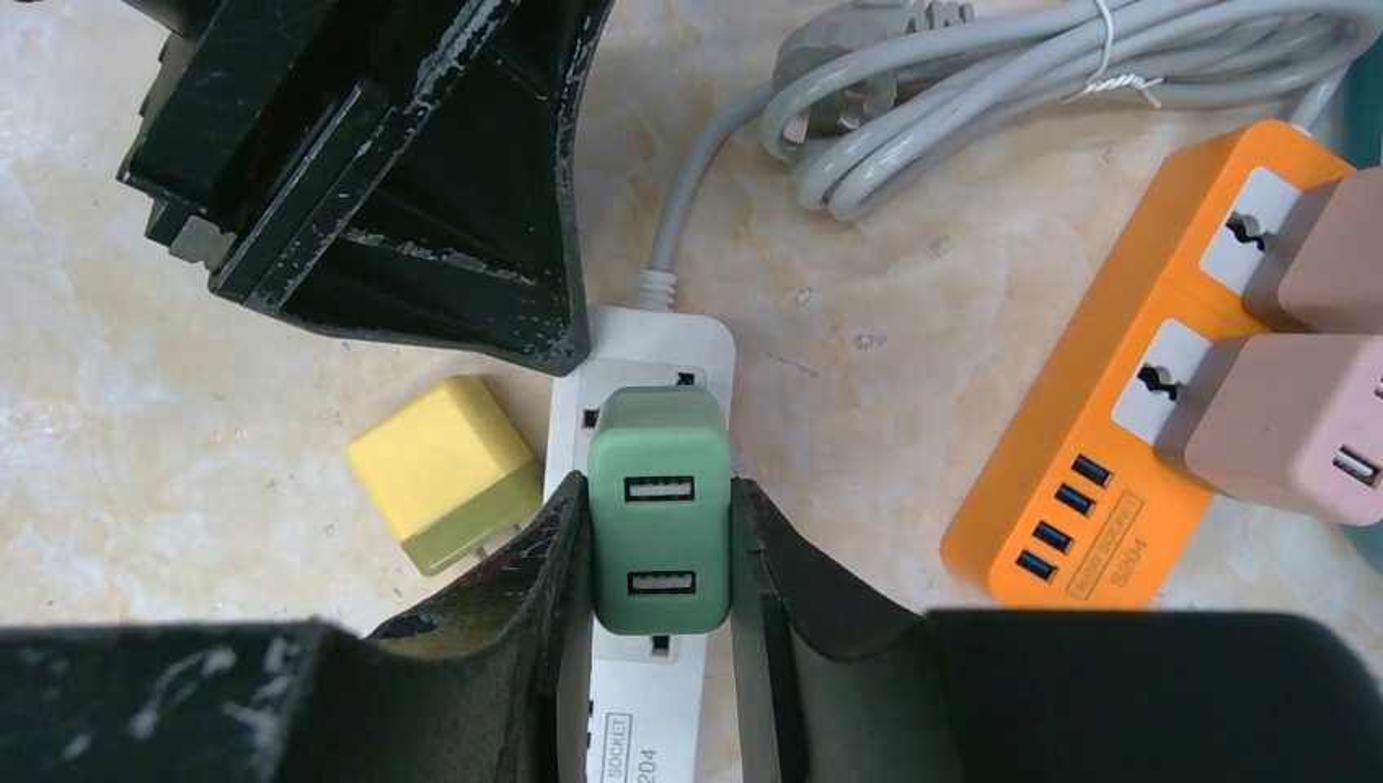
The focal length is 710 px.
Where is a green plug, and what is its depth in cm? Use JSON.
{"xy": [659, 464], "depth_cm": 12.4}
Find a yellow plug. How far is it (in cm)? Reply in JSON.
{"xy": [449, 472], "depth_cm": 19.3}
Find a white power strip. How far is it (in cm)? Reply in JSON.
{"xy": [659, 349], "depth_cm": 19.0}
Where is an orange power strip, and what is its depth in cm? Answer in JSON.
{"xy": [1078, 517], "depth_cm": 19.9}
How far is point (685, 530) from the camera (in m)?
0.13
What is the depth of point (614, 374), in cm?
19.0
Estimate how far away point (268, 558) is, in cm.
21.8
